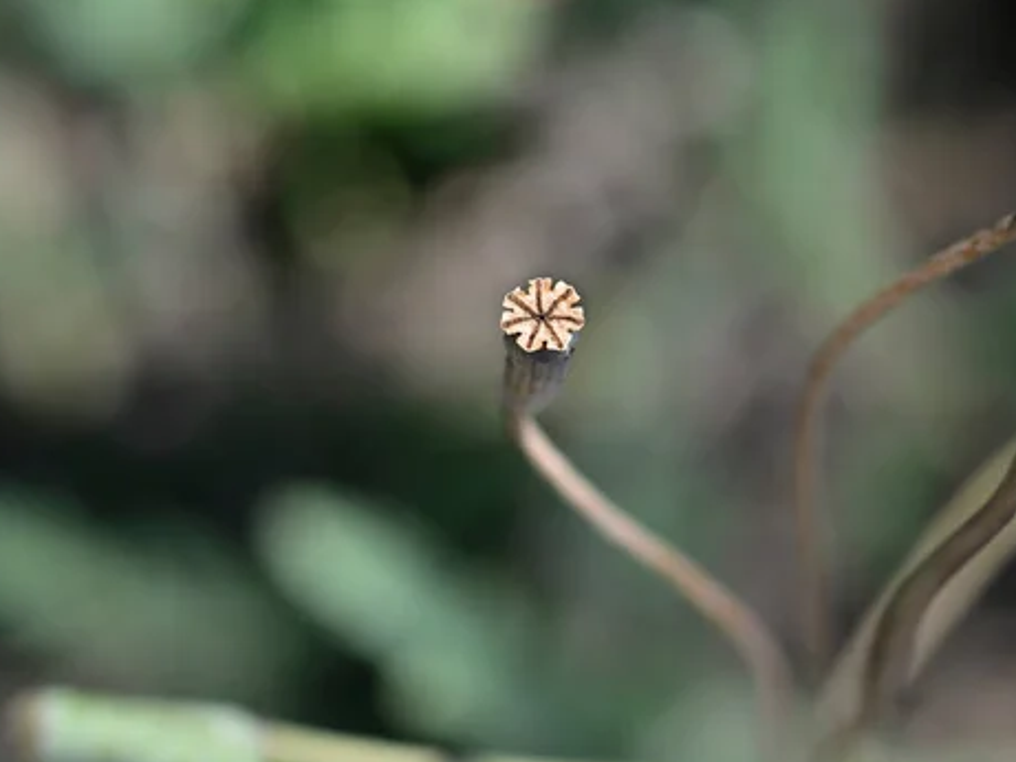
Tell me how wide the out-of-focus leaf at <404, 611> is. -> Roughly 0.6 inches
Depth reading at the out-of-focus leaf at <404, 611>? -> Roughly 11.0 inches
